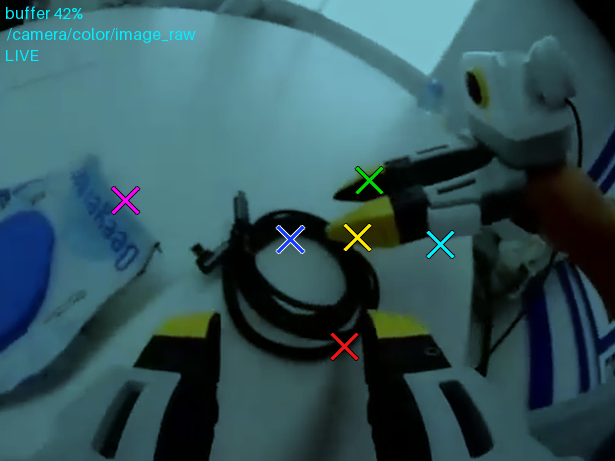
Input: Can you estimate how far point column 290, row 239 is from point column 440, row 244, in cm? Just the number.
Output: 21.0
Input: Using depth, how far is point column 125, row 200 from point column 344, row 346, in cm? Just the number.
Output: 17.4
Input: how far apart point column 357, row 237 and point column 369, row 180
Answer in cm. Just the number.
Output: 5.4
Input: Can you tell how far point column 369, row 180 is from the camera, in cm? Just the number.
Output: 18.7
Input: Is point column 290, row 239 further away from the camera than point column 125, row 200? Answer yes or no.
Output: yes
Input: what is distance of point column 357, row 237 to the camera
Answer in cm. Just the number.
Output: 15.7
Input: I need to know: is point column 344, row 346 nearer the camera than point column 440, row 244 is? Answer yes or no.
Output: yes
